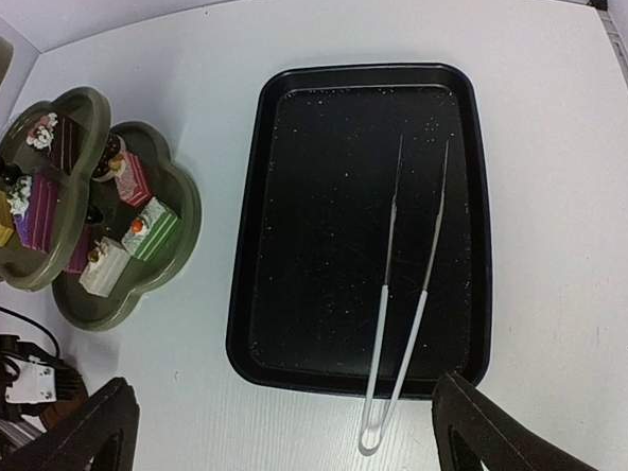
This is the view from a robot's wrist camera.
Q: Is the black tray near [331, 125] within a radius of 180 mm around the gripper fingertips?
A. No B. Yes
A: A
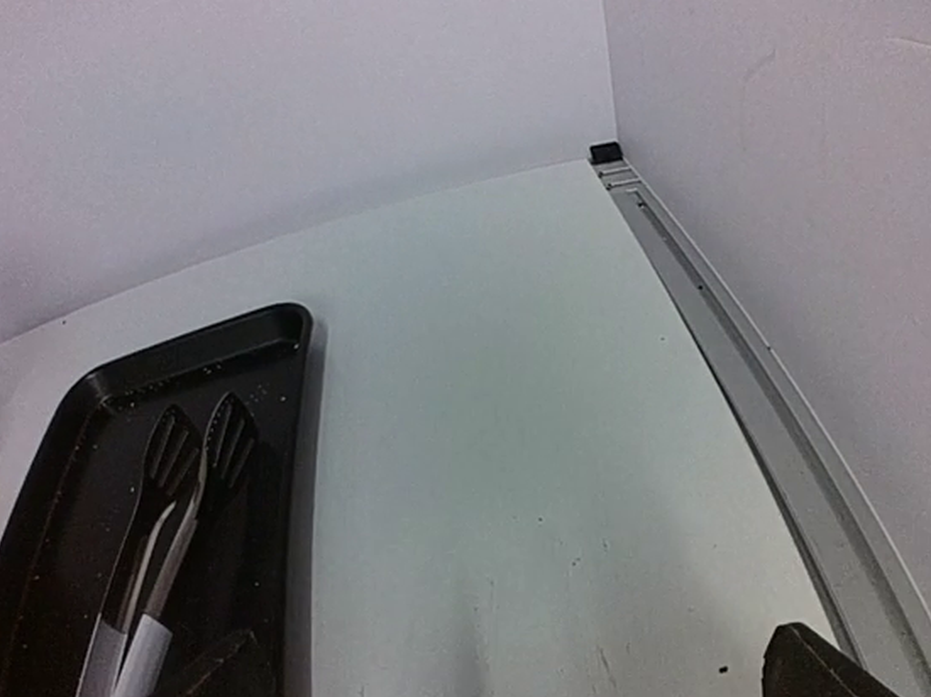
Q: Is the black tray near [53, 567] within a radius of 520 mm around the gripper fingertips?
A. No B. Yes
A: B
